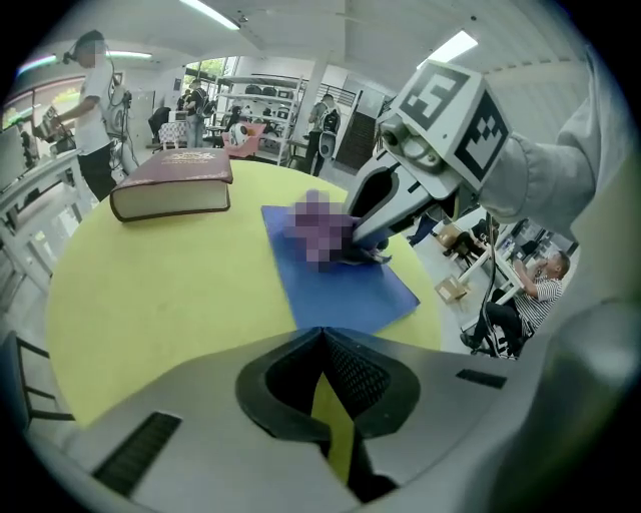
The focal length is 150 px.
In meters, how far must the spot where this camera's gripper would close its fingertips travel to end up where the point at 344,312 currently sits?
0.028

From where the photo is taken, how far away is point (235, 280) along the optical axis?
123 mm

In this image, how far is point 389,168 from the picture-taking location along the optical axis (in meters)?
0.141

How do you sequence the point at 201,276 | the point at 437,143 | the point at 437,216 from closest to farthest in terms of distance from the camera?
the point at 437,143, the point at 201,276, the point at 437,216

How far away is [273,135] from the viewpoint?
3.228 meters

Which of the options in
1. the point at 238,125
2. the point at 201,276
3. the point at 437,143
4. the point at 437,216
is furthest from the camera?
the point at 238,125

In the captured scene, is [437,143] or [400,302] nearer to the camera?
[437,143]

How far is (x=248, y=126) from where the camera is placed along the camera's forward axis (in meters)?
2.344

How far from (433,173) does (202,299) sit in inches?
8.32

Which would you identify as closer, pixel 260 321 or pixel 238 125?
pixel 260 321

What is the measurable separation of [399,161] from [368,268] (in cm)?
13.1

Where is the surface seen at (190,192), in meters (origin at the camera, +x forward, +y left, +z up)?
(0.145, 0.158, 0.074)

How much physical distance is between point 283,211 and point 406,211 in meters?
0.176

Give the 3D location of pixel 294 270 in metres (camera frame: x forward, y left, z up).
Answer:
(0.153, 0.026, -0.017)

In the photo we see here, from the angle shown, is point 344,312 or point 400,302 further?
point 400,302

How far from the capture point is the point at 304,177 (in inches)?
17.10

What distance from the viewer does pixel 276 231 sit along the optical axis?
189 mm

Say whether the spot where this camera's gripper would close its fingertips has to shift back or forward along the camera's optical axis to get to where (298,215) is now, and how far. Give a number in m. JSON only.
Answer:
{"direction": "forward", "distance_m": 0.059}

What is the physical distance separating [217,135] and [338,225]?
4165mm

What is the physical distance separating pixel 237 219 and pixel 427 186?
213mm

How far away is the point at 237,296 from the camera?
0.113 metres

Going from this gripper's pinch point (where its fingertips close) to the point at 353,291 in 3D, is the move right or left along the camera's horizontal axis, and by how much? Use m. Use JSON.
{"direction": "right", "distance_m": 0.027}

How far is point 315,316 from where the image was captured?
0.123 meters

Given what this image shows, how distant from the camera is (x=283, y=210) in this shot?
0.769ft

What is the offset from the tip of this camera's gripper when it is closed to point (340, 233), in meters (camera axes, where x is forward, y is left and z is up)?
(0.054, -0.014, 0.075)

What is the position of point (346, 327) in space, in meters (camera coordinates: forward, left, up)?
(0.123, -0.023, -0.064)

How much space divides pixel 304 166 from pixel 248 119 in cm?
182.7
